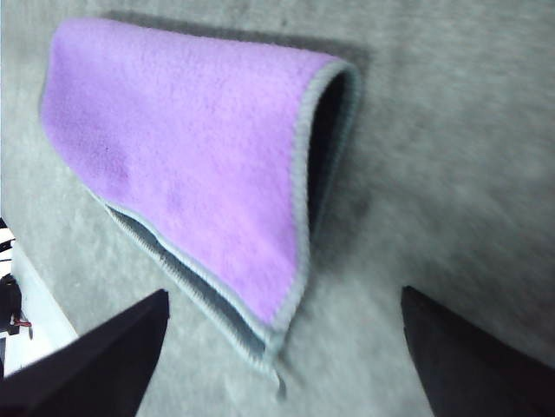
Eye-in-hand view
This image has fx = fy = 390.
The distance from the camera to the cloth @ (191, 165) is 179 mm.
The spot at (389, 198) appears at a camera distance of 130 mm.
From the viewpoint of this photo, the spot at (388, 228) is 131 mm away.
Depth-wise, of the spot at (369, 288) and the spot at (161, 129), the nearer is the spot at (369, 288).
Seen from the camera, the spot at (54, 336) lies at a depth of 379 mm.
